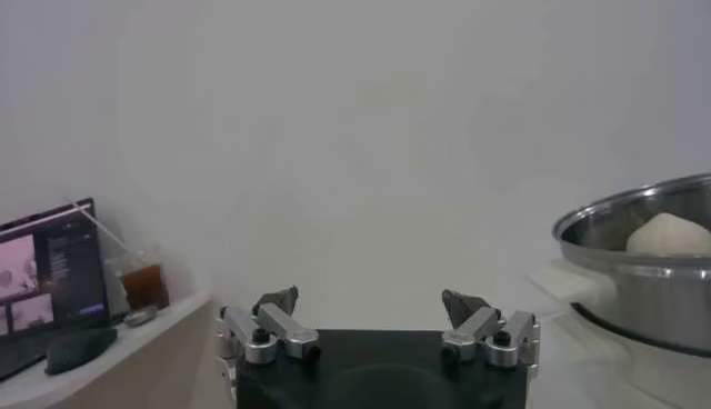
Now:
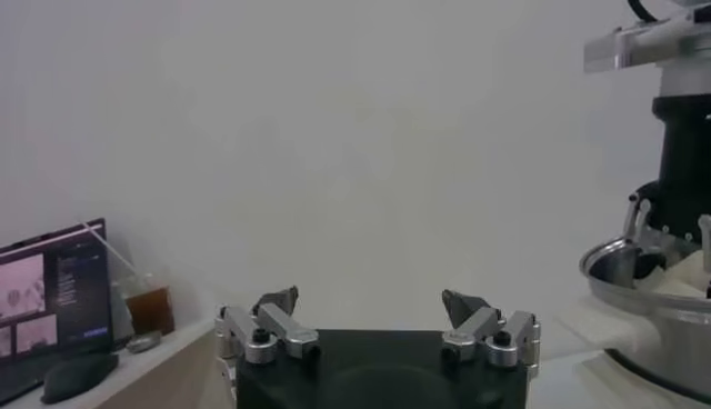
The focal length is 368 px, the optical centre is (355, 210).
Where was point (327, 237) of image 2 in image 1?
[315, 211]
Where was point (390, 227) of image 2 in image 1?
[376, 200]
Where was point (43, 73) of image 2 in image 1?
[18, 50]
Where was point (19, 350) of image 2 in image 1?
[16, 329]
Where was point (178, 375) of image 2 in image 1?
[175, 347]
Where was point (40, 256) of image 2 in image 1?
[30, 236]
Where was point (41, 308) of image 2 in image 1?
[35, 287]
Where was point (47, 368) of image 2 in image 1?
[46, 344]
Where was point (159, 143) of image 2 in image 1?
[144, 121]
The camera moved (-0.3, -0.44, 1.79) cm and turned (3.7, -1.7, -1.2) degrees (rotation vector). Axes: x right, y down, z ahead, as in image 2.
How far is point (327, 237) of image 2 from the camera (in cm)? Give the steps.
In image 1: (315, 211)
Lens distortion: small
Without the rotation = (315, 211) rotated by (-3.7, 1.7, 1.2) degrees = (326, 234)
Disparity in y = 234 − 237 = -3 px, too small to triangulate
Estimated depth ≈ 65.8 cm
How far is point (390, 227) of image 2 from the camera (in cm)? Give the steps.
In image 1: (376, 200)
Lens distortion: small
Without the rotation = (376, 200) rotated by (-3.7, 1.7, 1.2) degrees = (387, 224)
Disparity in x = 387 − 390 = -3 px, too small to triangulate
Estimated depth ≈ 64.1 cm
